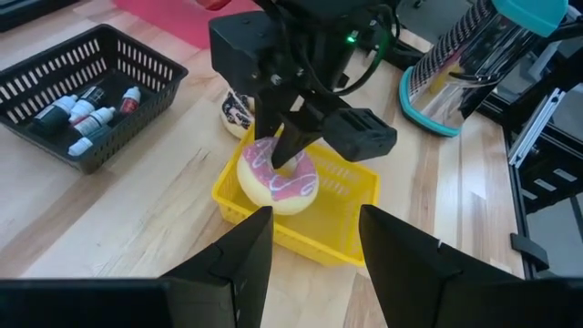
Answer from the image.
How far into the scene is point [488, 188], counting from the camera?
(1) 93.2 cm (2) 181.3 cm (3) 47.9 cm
3

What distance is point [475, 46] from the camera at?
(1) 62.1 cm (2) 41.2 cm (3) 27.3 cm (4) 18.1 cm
2

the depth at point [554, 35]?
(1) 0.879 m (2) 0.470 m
2

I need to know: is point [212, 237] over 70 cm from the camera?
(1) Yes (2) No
2

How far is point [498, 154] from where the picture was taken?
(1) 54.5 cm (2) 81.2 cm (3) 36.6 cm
1

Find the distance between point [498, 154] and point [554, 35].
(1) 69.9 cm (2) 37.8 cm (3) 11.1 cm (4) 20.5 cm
4

